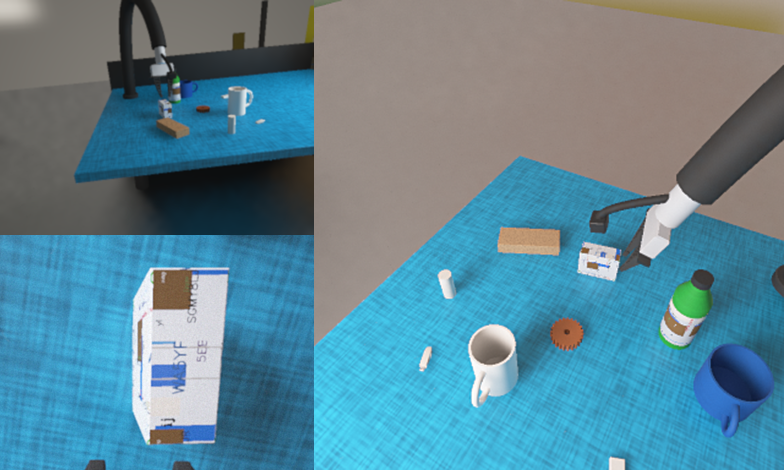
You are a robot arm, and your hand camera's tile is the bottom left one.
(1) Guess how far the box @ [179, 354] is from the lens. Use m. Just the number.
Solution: 0.097
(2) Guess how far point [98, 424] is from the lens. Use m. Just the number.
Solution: 0.147
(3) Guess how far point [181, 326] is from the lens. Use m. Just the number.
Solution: 0.097
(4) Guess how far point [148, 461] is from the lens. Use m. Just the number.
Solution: 0.157
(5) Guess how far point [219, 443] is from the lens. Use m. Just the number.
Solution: 0.170
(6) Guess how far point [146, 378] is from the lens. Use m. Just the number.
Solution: 0.101
